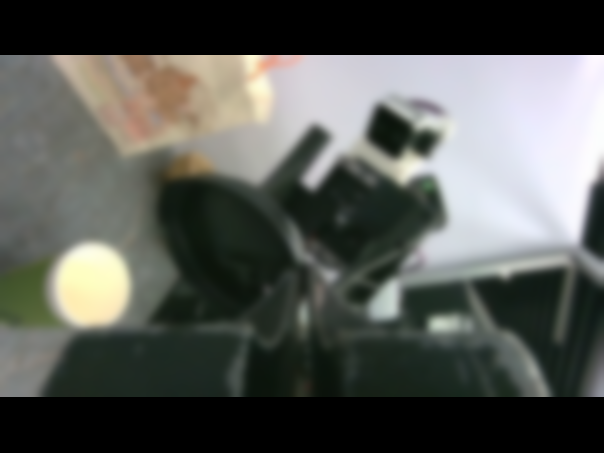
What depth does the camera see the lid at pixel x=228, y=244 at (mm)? 168 millimeters
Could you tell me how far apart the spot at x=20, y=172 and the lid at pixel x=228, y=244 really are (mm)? 372 millimeters
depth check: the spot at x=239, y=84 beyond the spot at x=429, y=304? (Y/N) N
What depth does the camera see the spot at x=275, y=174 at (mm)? 257 millimeters
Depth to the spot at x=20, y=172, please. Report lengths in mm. 369 millimeters
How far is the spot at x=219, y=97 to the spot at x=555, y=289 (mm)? 3667 millimeters
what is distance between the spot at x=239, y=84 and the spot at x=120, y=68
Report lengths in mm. 175 millimeters
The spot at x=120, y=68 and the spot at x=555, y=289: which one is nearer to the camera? the spot at x=120, y=68
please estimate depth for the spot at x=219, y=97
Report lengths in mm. 466 millimeters
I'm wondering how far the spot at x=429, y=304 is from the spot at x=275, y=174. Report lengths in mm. 972 millimeters
